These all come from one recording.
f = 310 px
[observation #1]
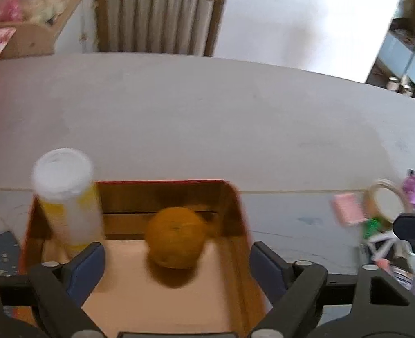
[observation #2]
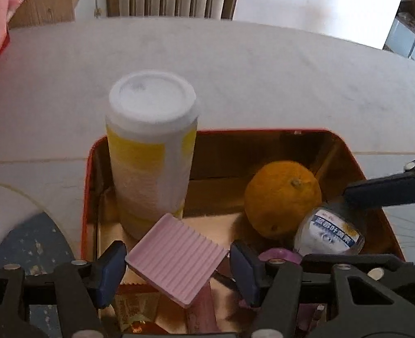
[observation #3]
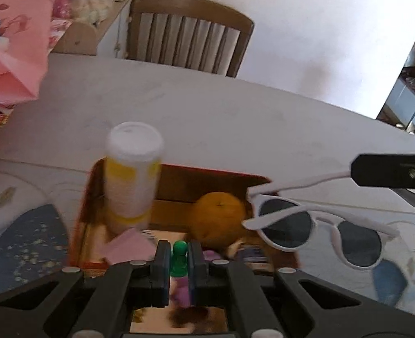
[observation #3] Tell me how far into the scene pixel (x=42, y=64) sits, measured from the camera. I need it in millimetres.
around 274 mm
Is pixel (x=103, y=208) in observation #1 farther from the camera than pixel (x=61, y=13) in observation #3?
no
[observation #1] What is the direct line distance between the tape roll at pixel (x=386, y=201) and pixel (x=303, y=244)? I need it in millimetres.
around 147 mm
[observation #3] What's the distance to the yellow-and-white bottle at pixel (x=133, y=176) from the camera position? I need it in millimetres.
around 225 mm
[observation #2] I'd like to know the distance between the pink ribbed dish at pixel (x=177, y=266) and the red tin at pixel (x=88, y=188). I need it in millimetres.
around 64 mm
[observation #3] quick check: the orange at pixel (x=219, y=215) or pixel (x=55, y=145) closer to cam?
the orange at pixel (x=219, y=215)
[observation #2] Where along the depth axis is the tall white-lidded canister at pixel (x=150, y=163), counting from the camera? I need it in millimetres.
around 139 mm
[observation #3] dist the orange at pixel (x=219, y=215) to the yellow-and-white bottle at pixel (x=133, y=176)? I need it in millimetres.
around 85 mm
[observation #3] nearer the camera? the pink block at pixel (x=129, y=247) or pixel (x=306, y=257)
the pink block at pixel (x=129, y=247)
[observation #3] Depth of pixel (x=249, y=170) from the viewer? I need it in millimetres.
around 411 mm
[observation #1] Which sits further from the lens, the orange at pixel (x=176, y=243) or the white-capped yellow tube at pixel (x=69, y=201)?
the orange
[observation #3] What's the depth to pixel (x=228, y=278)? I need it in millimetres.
around 97 mm
